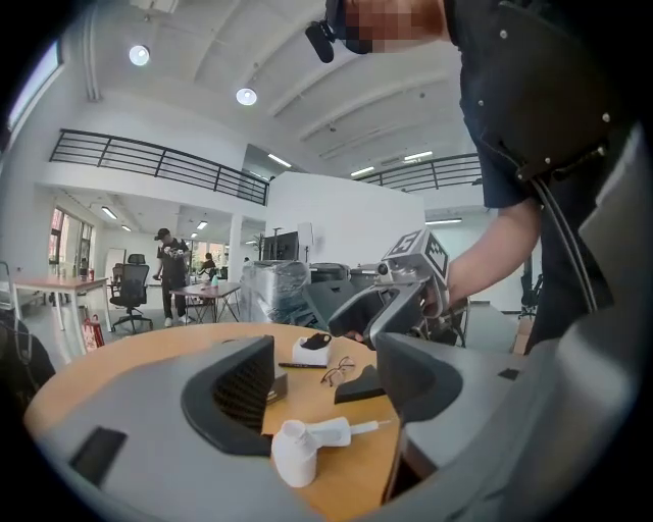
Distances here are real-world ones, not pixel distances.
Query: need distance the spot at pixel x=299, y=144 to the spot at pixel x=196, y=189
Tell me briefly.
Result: It's about 582.4cm.
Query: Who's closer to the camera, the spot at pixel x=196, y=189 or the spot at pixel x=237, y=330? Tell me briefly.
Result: The spot at pixel x=237, y=330 is in front.
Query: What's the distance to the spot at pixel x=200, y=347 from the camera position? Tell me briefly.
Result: Estimated at 57.6cm.
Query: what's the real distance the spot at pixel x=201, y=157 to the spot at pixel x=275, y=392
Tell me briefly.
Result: Straight line: 682.8cm.
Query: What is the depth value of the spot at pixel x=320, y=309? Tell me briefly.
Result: 118.6cm.
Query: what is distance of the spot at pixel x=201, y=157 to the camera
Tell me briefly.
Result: Roughly 395.6cm from the viewpoint.
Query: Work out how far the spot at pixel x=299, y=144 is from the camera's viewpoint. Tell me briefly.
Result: 718.4cm.
